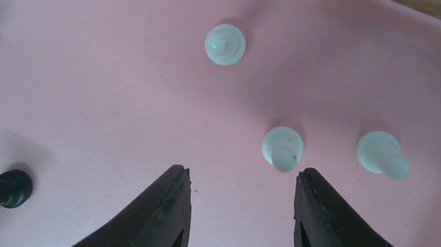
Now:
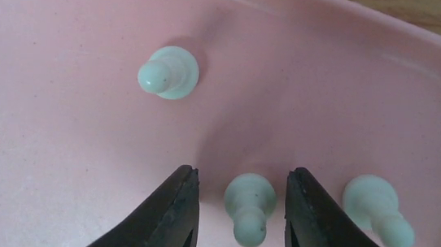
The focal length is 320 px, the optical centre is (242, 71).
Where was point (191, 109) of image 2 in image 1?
[238, 74]
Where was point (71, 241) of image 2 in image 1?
[140, 176]
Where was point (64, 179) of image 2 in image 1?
[137, 126]
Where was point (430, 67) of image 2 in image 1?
[429, 45]
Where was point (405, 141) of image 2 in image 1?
[408, 105]
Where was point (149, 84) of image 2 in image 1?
[214, 47]
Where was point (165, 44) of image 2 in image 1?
[220, 22]
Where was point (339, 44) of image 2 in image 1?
[356, 25]
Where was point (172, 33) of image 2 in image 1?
[226, 15]
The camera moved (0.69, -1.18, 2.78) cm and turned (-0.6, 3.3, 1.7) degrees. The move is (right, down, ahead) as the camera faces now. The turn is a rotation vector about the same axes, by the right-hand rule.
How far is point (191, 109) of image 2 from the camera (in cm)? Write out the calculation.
In image 1: (238, 74)
Lens distortion: small
Without the rotation = (238, 74) rotated by (0.6, -3.3, -1.7) degrees = (220, 71)
Disparity in y = 71 - 109 = -38 px
Pixels from centre = 71 - 71 = 0 px
Depth = (focal length * move down - pixels from centre * move ahead) / disparity = (320 * (-1.18) - 0 * 2.78) / (-38) = (-377.6 - 0) / (-38) = -377.6 / (-38) = 9.9 cm
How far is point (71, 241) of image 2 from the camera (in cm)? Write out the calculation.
In image 1: (140, 176)
Lens distortion: small
Without the rotation = (140, 176) rotated by (0.6, -3.3, -1.7) degrees = (123, 178)
Disparity in y = 178 - 241 = -63 px
Pixels from centre = 178 - 71 = 107 px
Depth = (focal length * move down - pixels from centre * move ahead) / disparity = (320 * (-1.18) - 107 * 2.78) / (-63) = (-377.6 - 297.46) / (-63) = -675.06 / (-63) = 10.7 cm
